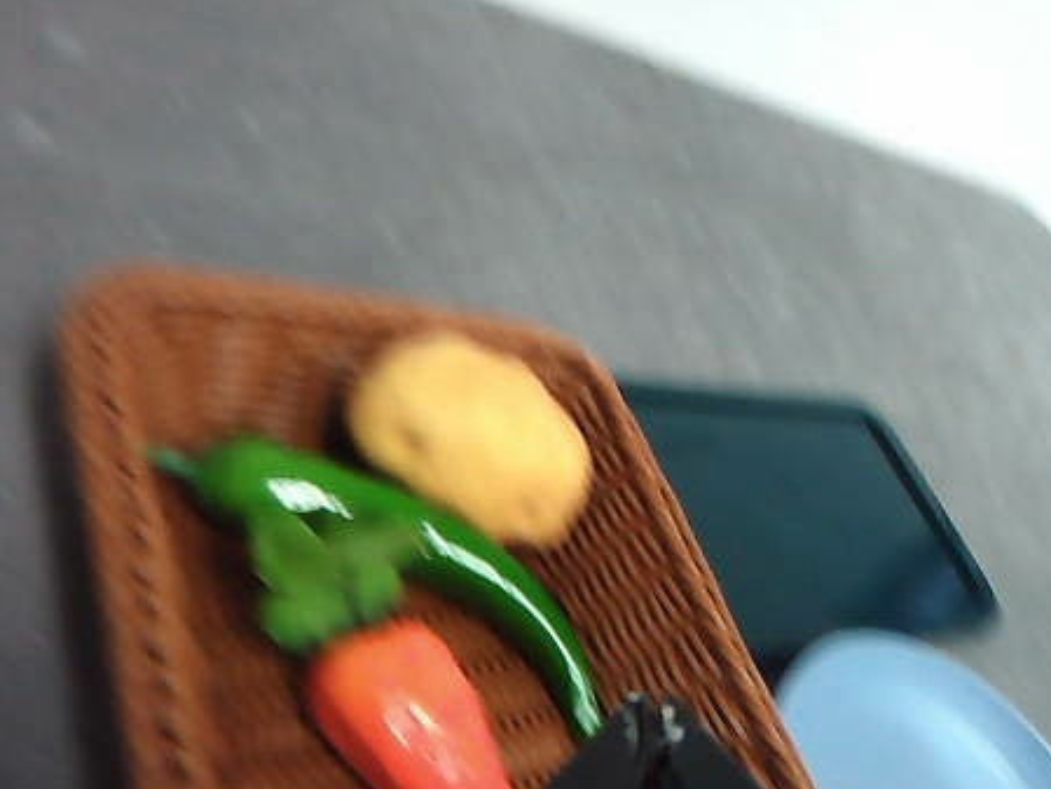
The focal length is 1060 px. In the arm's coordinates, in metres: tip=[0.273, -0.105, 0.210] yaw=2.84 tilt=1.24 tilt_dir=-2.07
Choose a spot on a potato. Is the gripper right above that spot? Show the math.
Potato: pixel (471, 436)
Spot straight below the gripper: below the picture
Gap right in the picture ~ 0.001 m
Gap up in the picture ~ 0.194 m
Picture right, in the arm's axes = (cos(yaw), sin(yaw)) = (cos(2.84), sin(2.84)) = (-0.955, 0.297)
Picture up, in the arm's axes = (-sin(yaw), cos(yaw)) = (-0.297, -0.955)
Move = gap right * picture right + gap up * picture up = 0.001 * (-0.955, 0.297) + 0.194 * (-0.297, -0.955) = (-0.059, -0.185) m
New position = tip + move = (0.273, -0.105) + (-0.059, -0.185) = (0.214, -0.290) m
Distance to move = sqrt((-0.059)**2 + (-0.185)**2) = 0.194 m
Lined up (within 0.02 m)? 0.194 >= 0.02, so no
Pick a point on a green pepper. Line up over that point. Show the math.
Green pepper: pixel (459, 560)
Spot straight below the gripper: below the picture
Gap right in the picture ~ 0.014 m
Gap up in the picture ~ 0.169 m
Picture right, in the arm's axes = (cos(yaw), sin(yaw)) = (cos(2.84), sin(2.84)) = (-0.955, 0.297)
Picture up, in the arm's axes = (-sin(yaw), cos(yaw)) = (-0.297, -0.955)
Move = gap right * picture right + gap up * picture up = 0.014 * (-0.955, 0.297) + 0.169 * (-0.297, -0.955) = (-0.064, -0.157) m
New position = tip + move = (0.273, -0.105) + (-0.064, -0.157) = (0.209, -0.262) m
Distance to move = sqrt((-0.064)**2 + (-0.157)**2) = 0.170 m
Lined up to begin with (within 0.02 m)? 0.170 >= 0.02, so no
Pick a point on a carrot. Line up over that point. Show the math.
Carrot: pixel (413, 736)
Spot straight below the gripper: below the picture
Gap right in the picture ~ 0.010 m
Gap up in the picture ~ 0.096 m
Picture right, in the arm's axes = (cos(yaw), sin(yaw)) = (cos(2.84), sin(2.84)) = (-0.955, 0.297)
Picture up, in the arm's axes = (-sin(yaw), cos(yaw)) = (-0.297, -0.955)
Move = gap right * picture right + gap up * picture up = 0.010 * (-0.955, 0.297) + 0.096 * (-0.297, -0.955) = (-0.038, -0.089) m
New position = tip + move = (0.273, -0.105) + (-0.038, -0.089) = (0.235, -0.194) m
Distance to move = sqrt((-0.038)**2 + (-0.089)**2) = 0.097 m
Lined up to begin with (within 0.02 m)? 0.097 >= 0.02, so no
